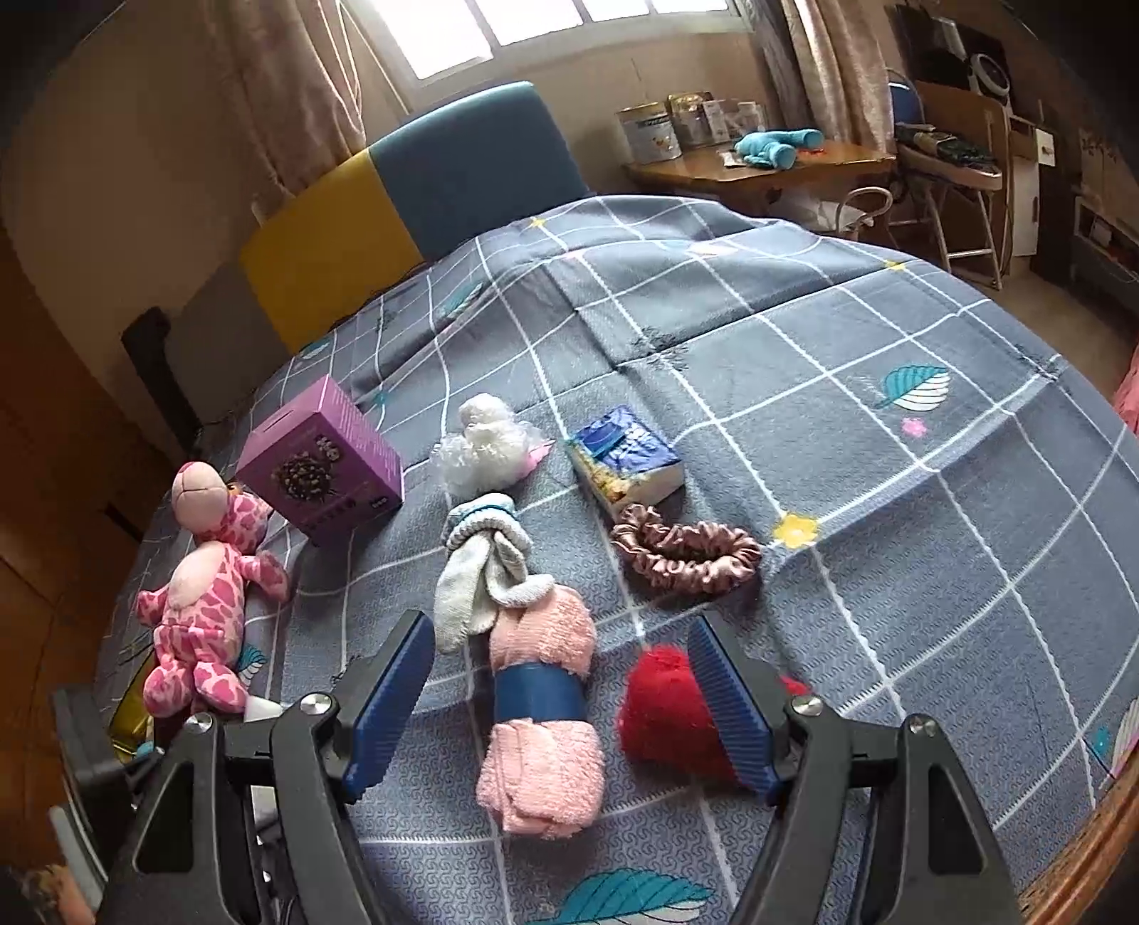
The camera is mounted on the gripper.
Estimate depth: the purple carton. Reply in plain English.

Approximately 30.6 cm.

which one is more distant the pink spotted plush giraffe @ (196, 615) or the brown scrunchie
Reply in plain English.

The pink spotted plush giraffe is farther.

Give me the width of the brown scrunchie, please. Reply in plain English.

Looks like 3.6 cm.

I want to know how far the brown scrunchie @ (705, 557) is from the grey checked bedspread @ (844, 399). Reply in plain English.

16.7 cm

